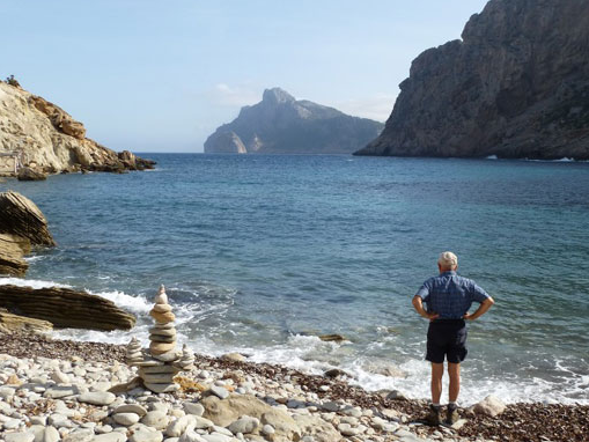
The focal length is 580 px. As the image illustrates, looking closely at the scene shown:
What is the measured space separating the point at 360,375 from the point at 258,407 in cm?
383

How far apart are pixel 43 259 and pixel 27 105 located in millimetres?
56417

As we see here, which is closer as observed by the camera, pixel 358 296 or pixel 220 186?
pixel 358 296

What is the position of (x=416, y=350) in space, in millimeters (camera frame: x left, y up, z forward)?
(-2602, -2773, 12496)

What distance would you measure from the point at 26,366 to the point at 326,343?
6425mm

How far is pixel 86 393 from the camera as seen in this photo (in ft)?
23.9

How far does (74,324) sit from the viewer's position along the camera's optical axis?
1327 cm

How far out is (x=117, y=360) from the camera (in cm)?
1035

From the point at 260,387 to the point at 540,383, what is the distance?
211 inches

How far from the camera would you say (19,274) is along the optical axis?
18.0m

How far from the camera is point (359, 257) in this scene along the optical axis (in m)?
22.9

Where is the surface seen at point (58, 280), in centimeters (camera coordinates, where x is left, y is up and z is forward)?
(748, -189, 1786)

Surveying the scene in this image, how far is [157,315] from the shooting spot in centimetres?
797

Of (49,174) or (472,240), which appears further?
(49,174)

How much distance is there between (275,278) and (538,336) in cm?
838

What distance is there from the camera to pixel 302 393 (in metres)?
9.31

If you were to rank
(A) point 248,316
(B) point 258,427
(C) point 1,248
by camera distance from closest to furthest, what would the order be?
1. (B) point 258,427
2. (A) point 248,316
3. (C) point 1,248

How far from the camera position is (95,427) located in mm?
6393

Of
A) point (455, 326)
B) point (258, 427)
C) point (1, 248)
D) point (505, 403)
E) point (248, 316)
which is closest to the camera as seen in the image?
point (258, 427)

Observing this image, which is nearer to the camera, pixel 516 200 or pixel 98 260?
pixel 98 260

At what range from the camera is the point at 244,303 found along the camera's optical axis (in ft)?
52.2

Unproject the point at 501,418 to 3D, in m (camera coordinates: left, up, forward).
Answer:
(-3.18, -3.03, 9.00)

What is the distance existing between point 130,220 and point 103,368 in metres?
24.4
